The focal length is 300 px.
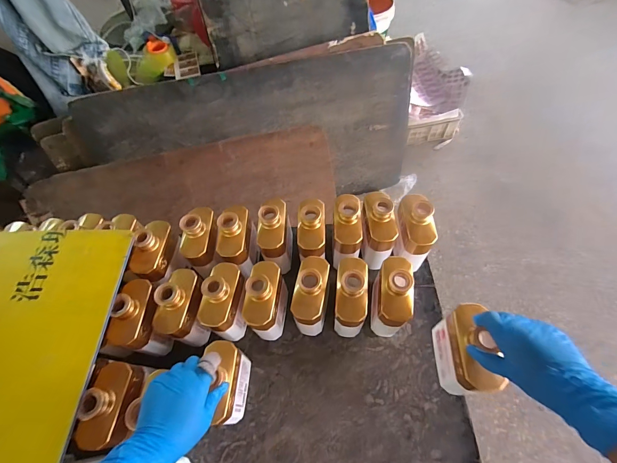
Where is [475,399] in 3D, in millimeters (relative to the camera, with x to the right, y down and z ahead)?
(608, 612, 1094)

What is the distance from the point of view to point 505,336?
0.347 m

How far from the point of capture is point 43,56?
1.044m

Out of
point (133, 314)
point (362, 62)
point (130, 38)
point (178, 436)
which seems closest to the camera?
point (178, 436)

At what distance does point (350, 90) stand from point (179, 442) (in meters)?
1.196

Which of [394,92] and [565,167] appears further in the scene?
[565,167]

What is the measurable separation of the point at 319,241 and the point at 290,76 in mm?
812

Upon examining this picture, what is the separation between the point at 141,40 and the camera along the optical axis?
128.7 centimetres

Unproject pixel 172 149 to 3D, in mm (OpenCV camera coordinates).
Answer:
(-526, -317, 1165)

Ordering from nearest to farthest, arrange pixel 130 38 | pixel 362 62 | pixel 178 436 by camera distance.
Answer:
pixel 178 436 → pixel 362 62 → pixel 130 38

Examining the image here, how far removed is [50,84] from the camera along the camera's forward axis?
3.621ft

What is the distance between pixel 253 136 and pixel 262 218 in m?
0.729

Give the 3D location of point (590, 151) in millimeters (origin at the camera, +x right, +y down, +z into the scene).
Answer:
(1607, -458, 1714)

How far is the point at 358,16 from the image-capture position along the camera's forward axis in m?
1.188

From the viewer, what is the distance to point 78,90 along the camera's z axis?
1203mm

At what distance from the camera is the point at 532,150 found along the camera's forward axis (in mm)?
1791

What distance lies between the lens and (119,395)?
456mm

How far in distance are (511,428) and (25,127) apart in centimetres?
217.6

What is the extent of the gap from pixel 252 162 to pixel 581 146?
1.907 meters

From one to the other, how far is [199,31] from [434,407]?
1.433 metres

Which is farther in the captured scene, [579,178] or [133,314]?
[579,178]

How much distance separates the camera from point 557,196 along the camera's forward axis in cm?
157.2

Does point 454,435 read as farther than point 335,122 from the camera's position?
No
